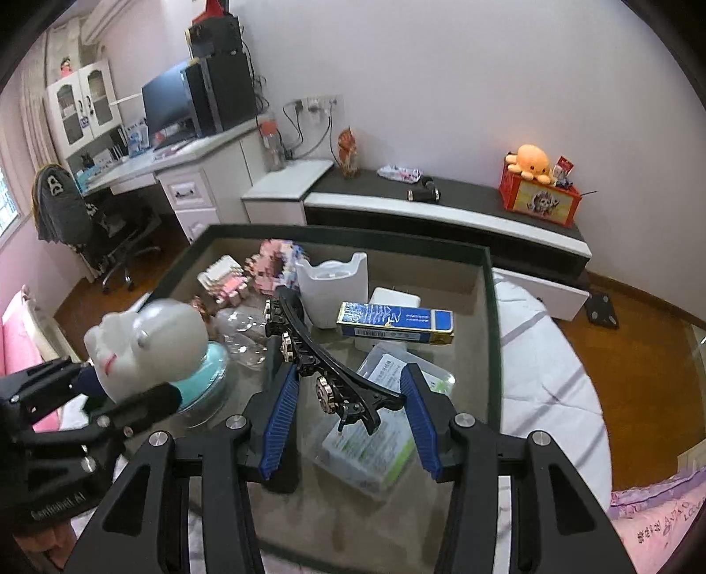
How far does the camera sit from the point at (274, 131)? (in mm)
1066
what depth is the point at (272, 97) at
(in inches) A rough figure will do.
40
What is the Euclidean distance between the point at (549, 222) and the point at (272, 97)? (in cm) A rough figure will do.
138
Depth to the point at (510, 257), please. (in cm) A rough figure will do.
90
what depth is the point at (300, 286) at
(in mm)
205
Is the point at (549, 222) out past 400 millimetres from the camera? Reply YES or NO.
YES
